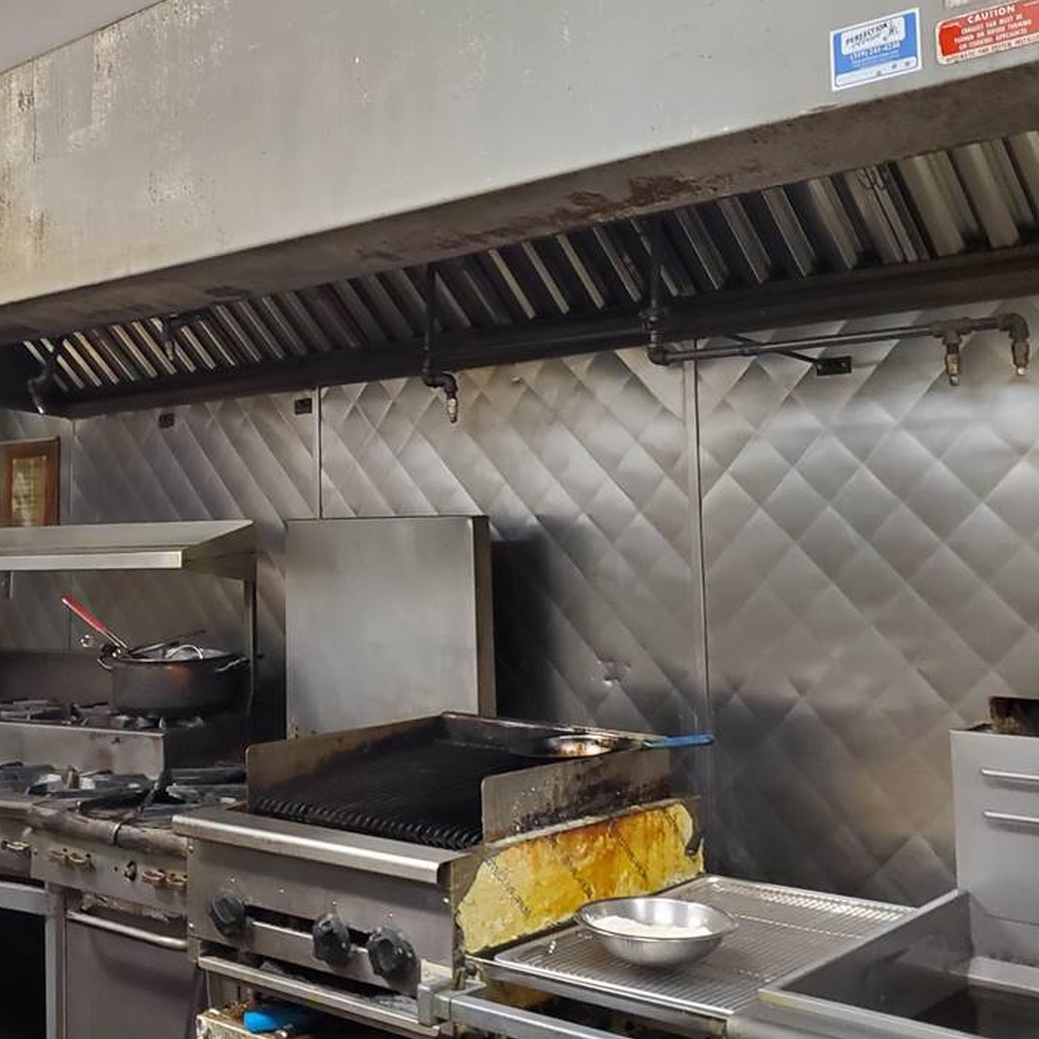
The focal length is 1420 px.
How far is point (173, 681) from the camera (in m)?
3.43
